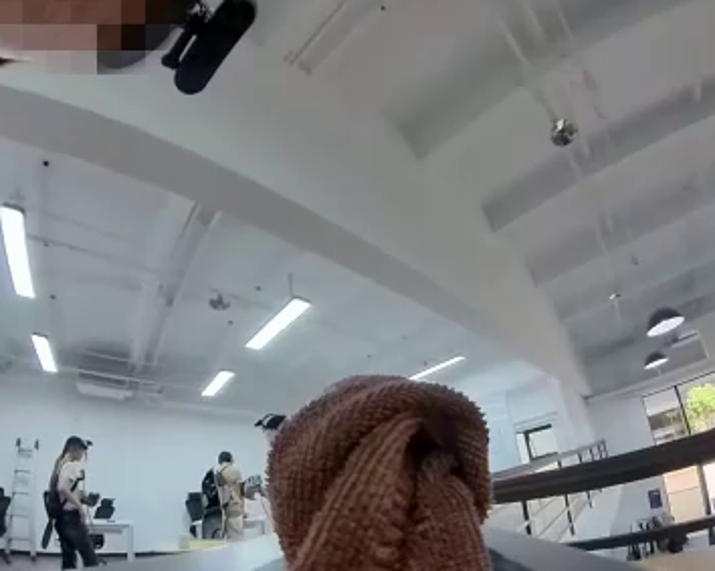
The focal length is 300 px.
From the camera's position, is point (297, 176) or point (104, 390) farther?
point (104, 390)

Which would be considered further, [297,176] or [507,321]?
[507,321]

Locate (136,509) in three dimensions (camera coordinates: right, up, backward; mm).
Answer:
(-4440, -3939, -4210)

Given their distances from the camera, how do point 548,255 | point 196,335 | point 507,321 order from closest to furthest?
1. point 507,321
2. point 548,255
3. point 196,335

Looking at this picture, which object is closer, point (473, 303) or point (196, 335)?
point (473, 303)

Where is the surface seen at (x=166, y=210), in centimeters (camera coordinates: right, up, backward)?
(-196.6, 84.6, -304.3)

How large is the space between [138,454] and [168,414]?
3.469 feet

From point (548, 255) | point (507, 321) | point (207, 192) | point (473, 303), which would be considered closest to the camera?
point (207, 192)

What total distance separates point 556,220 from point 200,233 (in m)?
4.288

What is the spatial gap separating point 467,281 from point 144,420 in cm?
663.8

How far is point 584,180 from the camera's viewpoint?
3.017 metres

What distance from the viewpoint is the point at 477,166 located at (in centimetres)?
312.4

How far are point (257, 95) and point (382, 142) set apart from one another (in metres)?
1.132

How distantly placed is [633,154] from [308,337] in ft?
17.664

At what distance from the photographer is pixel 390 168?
91.96 inches

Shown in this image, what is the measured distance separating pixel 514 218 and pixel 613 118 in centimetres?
155.3

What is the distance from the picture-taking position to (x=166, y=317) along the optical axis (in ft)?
14.402

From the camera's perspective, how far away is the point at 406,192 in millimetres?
2326

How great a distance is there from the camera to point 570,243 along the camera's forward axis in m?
3.951

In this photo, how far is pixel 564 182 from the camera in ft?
10.232

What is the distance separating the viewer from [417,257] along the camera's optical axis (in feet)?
6.424

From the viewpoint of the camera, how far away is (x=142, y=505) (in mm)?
4320

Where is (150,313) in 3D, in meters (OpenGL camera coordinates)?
(-3.160, -0.289, -4.305)
